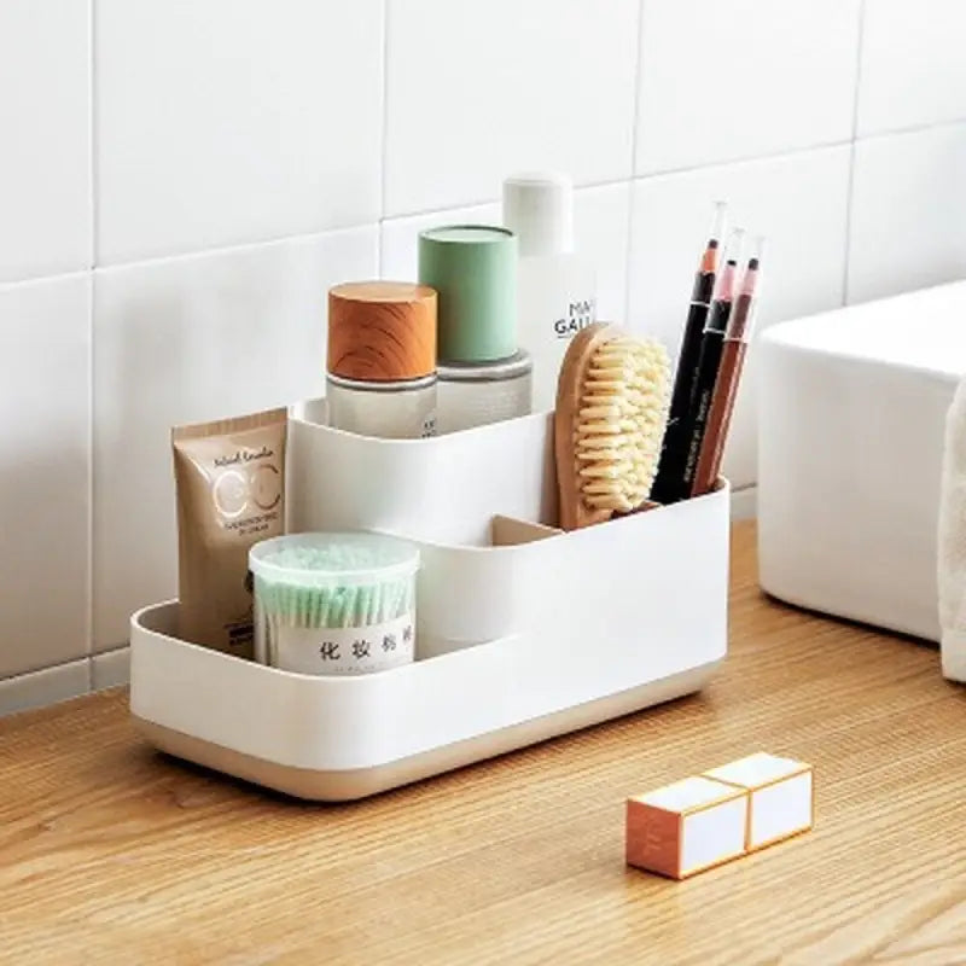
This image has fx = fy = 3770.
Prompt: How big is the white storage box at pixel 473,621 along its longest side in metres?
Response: 0.25 m

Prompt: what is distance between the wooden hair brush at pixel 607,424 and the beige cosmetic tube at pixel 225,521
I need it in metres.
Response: 0.16 m

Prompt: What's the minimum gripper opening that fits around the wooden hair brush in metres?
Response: 0.04 m

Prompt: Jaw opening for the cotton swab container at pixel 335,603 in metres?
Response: 0.06 m

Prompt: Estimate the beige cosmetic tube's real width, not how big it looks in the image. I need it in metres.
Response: 0.04 m

